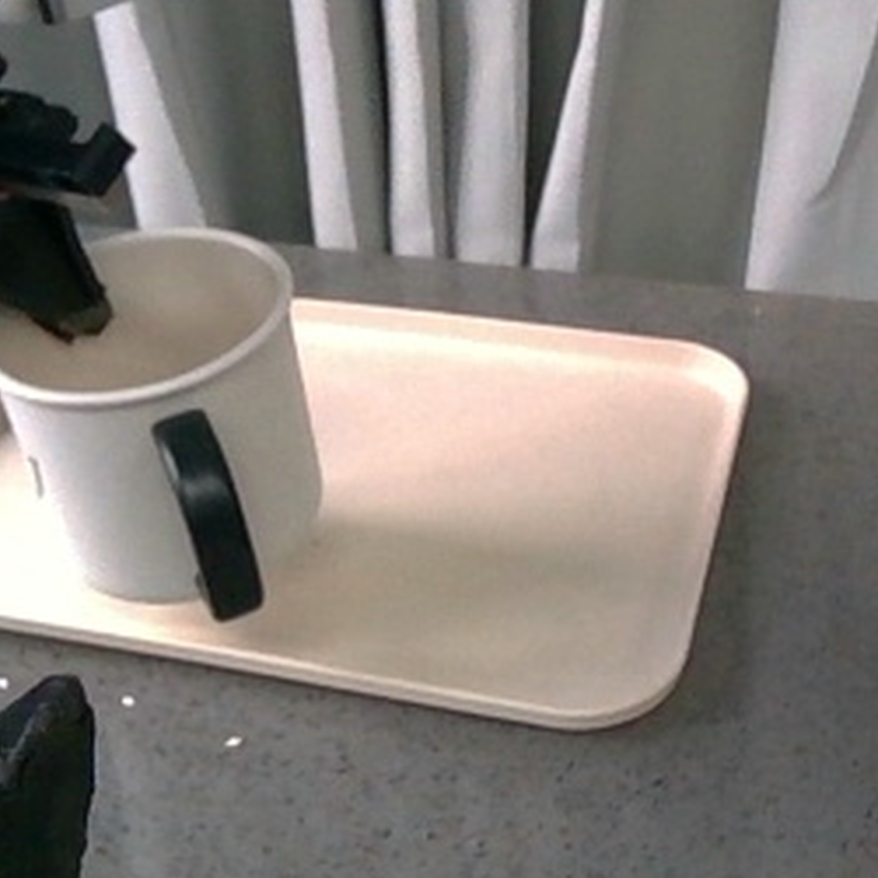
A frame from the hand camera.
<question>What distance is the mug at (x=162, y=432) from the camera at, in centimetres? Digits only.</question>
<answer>40.3</answer>
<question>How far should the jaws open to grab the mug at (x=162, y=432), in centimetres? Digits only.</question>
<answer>9.1</answer>
